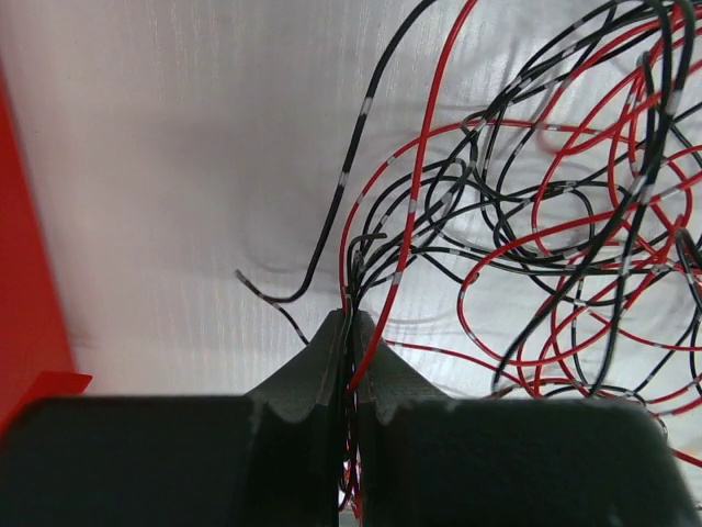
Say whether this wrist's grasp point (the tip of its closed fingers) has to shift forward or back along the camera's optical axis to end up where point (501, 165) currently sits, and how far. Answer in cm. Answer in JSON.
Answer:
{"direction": "back", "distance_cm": 1.9}

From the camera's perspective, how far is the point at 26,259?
0.14 m

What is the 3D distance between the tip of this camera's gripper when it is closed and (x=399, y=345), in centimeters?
3.8

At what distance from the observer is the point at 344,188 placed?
0.14 metres

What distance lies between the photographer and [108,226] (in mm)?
152

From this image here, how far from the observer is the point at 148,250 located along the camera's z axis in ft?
0.51

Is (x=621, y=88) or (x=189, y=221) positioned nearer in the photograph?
(x=621, y=88)

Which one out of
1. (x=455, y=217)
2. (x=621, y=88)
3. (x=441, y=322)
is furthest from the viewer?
(x=441, y=322)

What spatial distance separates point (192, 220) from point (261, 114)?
0.147 ft

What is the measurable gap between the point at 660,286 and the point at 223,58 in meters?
0.17

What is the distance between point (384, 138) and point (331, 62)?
0.087ft

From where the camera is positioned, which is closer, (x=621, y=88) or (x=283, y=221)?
(x=621, y=88)

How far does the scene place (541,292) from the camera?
0.15m

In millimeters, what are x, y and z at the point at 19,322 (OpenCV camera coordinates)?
(-101, 15, 139)

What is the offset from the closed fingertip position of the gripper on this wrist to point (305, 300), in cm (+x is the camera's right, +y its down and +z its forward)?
(-1.0, -0.7, 1.4)

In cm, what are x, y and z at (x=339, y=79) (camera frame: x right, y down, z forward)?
(0.2, -5.6, 12.2)

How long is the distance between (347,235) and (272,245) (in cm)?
2.7

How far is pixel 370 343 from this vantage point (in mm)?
106

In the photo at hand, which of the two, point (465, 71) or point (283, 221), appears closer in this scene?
point (465, 71)

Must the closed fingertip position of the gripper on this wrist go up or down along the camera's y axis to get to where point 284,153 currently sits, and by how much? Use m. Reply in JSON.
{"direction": "up", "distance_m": 0.055}

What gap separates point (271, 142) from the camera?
0.13m

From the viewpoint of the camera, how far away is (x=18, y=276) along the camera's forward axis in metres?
0.14

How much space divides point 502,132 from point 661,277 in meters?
0.08

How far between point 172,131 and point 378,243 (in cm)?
7.4

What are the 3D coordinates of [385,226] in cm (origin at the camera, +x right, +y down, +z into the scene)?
(1.7, -1.6, 14.5)

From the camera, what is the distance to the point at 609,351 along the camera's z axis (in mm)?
161

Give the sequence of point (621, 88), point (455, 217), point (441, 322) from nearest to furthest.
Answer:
1. point (621, 88)
2. point (455, 217)
3. point (441, 322)
